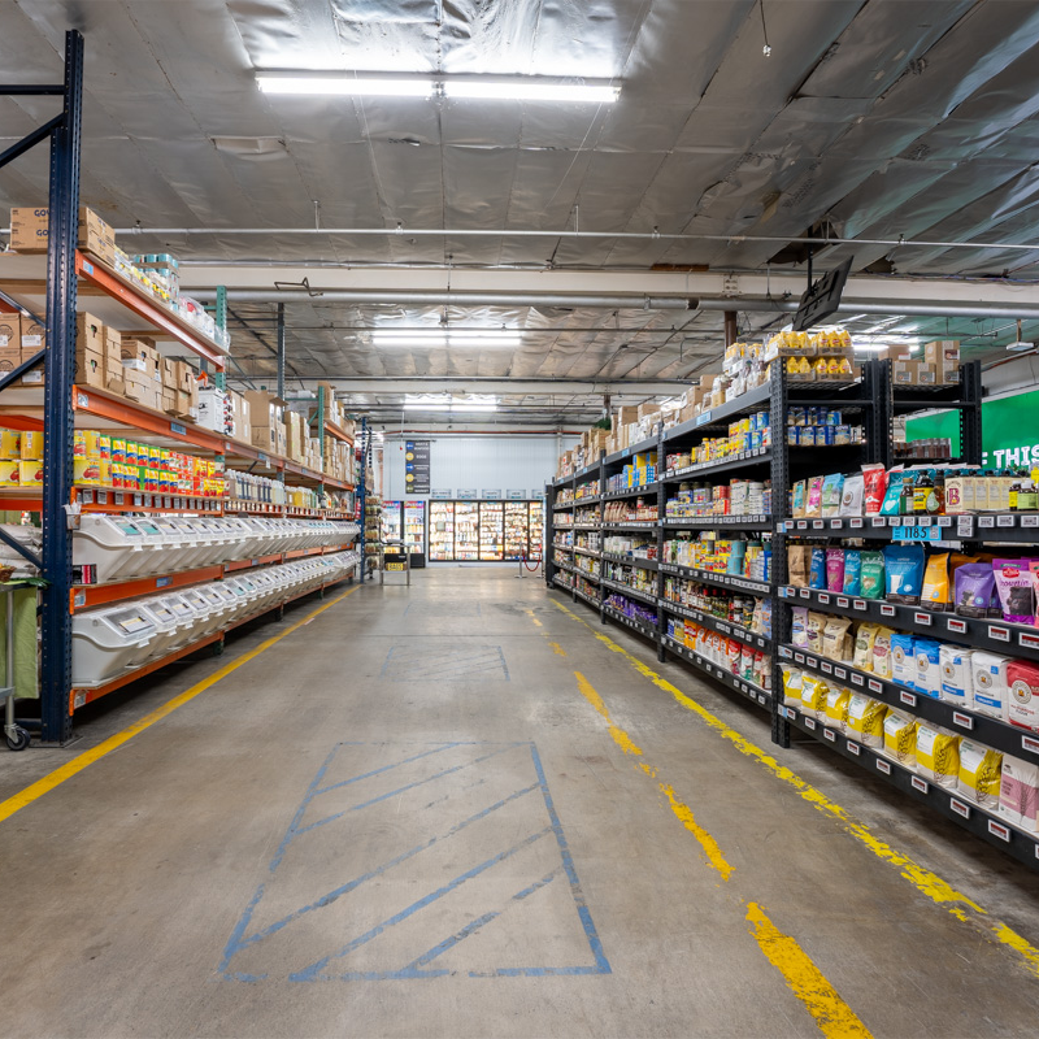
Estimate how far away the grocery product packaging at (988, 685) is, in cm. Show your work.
Edge pixels: (991, 652), (985, 714)
Actual size ≈ 24.6 cm
Apparent size = √((991 - 985)² + (714 - 652)²) = 62 px
Focal length ≈ 630 px
Depth = focal length × actual size / apparent size = 630 × 24.6 / 62 = 250.0 cm
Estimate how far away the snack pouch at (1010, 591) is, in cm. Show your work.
Edge pixels: (1011, 558), (1017, 623)
Actual size ≈ 24.5 cm
Apparent size = √((1017 - 1011)² + (623 - 558)²) = 65 px
Depth = focal length × actual size / apparent size = 630 × 24.5 / 65 = 237.5 cm
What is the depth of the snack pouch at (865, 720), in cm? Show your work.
Edge pixels: (870, 697), (862, 743)
Actual size ≈ 23.8 cm
Apparent size = √((870 - 862)² + (743 - 697)²) = 47 px
Depth = focal length × actual size / apparent size = 630 × 23.8 / 47 = 319.0 cm
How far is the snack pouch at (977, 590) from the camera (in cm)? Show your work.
Edge pixels: (978, 562), (978, 618)
Actual size ≈ 22.6 cm
Apparent size = 618 - 562 = 56 px
Depth = focal length × actual size / apparent size = 630 × 22.6 / 56 = 254.2 cm
